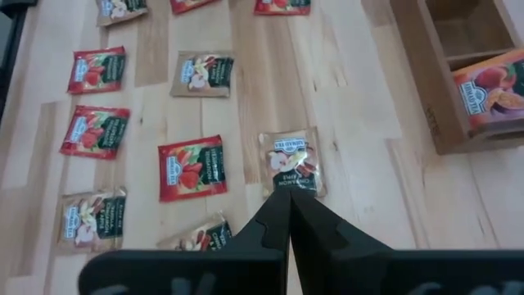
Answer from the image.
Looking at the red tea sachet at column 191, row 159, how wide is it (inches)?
Measured across, the red tea sachet at column 191, row 159 comes to 2.8 in.
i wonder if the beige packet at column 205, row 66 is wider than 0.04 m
yes
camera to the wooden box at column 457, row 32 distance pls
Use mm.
Looking through the camera, the wooden box at column 457, row 32 is about 306 mm away.
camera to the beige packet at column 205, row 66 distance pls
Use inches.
The beige packet at column 205, row 66 appears at a camera distance of 13.2 in.
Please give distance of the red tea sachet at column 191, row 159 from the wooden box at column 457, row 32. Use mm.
The 3D distance between the red tea sachet at column 191, row 159 and the wooden box at column 457, row 32 comes to 339 mm.
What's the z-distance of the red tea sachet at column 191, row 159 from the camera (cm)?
Along the camera's viewing axis, the red tea sachet at column 191, row 159 is 29.7 cm out.
